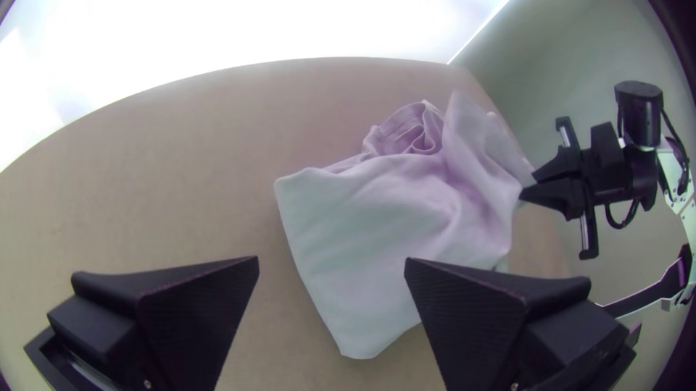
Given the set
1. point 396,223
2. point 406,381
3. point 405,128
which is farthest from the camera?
point 405,128

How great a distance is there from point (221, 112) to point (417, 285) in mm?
271

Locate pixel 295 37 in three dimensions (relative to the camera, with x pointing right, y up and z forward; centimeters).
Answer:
(-8.5, 39.7, 51.1)

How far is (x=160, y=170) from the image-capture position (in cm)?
21.4

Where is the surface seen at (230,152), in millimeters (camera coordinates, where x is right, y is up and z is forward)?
(-106, 51, 249)

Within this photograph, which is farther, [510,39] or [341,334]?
[510,39]

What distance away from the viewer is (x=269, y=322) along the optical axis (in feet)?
0.67

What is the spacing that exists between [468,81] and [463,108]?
454mm

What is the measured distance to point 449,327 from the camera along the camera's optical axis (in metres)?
0.07

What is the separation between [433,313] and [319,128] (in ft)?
0.85

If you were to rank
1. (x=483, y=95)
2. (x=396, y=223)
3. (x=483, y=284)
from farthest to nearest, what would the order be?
(x=483, y=95) → (x=396, y=223) → (x=483, y=284)

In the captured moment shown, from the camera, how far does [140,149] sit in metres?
0.21

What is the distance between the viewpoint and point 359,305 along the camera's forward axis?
19.4cm

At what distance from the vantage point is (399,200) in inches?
6.89

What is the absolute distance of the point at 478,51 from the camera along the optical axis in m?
0.76

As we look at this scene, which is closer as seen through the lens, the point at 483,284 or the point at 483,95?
the point at 483,284

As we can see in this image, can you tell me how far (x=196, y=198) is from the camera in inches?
8.64

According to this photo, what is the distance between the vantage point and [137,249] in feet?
0.59

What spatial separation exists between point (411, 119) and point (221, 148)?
0.23 m

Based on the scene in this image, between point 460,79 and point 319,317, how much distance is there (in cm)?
60.9

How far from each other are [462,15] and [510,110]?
1.587 feet

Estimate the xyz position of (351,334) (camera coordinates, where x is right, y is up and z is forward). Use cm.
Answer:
(1.8, -11.5, 19.3)

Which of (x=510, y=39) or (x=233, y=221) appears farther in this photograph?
(x=510, y=39)
